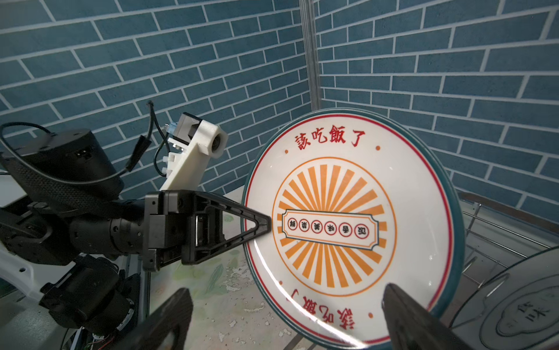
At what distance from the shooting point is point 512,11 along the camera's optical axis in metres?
0.32

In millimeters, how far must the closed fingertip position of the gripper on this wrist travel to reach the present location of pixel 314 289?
85

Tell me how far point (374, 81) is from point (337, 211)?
0.56 meters

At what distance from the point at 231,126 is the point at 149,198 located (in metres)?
0.57

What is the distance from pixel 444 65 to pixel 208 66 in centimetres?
60.1

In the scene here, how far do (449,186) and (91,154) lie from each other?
0.27 m

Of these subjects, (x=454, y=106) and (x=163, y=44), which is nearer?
(x=454, y=106)

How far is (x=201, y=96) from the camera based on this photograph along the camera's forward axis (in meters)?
0.61

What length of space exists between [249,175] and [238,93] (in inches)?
21.25

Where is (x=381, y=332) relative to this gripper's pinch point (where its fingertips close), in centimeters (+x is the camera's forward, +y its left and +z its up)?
(3.8, -6.6, -4.3)

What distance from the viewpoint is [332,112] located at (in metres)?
0.17

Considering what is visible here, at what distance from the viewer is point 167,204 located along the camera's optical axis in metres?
0.16

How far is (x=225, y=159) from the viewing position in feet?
2.36

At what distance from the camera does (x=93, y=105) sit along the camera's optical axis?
0.49m

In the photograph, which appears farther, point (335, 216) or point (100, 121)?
point (100, 121)

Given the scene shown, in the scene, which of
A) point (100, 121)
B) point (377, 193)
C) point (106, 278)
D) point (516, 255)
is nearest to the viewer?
point (377, 193)

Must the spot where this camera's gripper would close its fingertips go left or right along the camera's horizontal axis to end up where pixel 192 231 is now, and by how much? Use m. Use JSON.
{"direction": "left", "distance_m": 0.080}

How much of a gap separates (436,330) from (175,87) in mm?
688

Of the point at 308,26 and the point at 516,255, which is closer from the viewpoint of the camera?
the point at 516,255

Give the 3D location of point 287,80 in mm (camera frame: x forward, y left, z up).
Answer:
(733, -14, 360)

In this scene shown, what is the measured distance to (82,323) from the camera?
288 mm

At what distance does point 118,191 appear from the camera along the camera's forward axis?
0.18 meters

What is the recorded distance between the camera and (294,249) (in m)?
0.18

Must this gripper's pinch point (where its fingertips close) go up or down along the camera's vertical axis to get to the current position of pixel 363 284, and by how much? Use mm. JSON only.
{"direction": "down", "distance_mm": 21}

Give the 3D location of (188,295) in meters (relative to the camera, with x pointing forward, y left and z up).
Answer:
(0.091, 0.044, -0.048)

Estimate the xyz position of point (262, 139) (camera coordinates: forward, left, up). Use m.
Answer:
(0.770, 0.083, 0.159)

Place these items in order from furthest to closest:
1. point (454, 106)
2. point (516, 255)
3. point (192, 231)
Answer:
point (454, 106), point (516, 255), point (192, 231)
